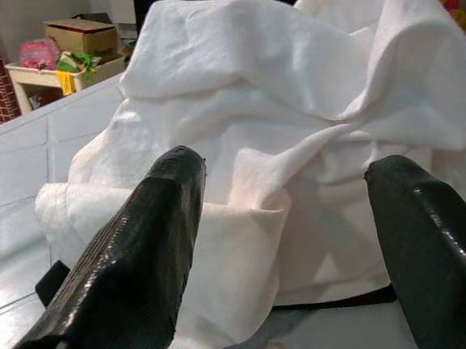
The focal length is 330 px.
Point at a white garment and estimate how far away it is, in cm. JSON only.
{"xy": [291, 97], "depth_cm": 14.5}
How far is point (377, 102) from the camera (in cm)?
13.5
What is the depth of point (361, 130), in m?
0.135
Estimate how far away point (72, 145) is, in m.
0.364
